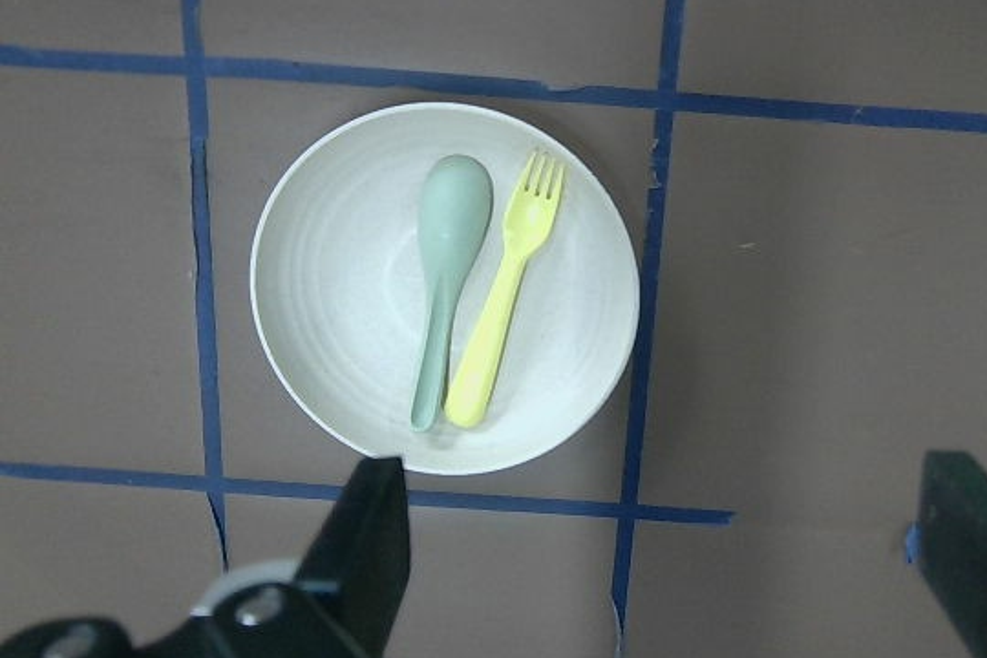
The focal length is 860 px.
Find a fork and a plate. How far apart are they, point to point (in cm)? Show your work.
Fork: pixel (530, 214), depth ≈ 44.4 cm
Plate: pixel (339, 293), depth ≈ 46.3 cm
Gap across the image ≈ 11.3 cm
Depth gap = 46.3 - 44.4 = 1.9 cm
Straight-line distance = sqrt(gap across the image^2 + depth gap^2) = sqrt(11.3^2 + 1.9^2) = 11.5 cm
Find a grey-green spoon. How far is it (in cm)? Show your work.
Pixel: (457, 189)
Edges: (434, 421), (460, 155)
Apparent size = sqrt((460 - 434)^2 + (421 - 155)^2) = 267 px
True size ≈ 14.6 cm
Depth = focal length * true size / apparent size = 860 * 14.6 / 267 = 47.0 cm
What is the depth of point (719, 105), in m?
0.442
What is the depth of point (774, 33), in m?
0.433
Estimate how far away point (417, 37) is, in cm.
43.2
